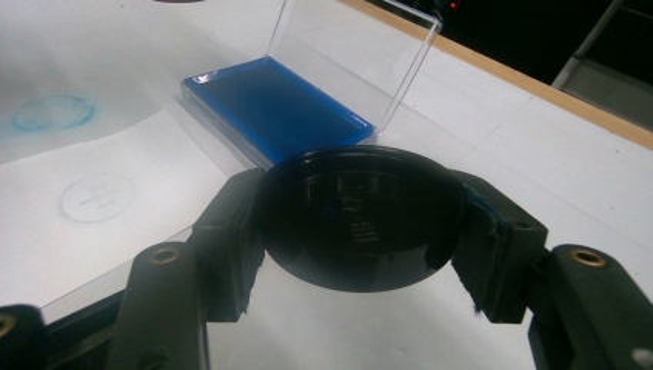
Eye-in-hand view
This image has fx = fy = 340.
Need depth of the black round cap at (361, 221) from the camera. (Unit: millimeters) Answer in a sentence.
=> The black round cap at (361, 221) sits about 82 millimeters away.
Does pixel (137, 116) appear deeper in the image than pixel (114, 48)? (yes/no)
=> no
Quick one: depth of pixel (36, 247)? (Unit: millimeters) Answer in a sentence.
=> That's 167 millimeters.
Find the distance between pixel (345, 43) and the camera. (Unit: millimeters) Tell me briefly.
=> Somewhere near 265 millimeters.
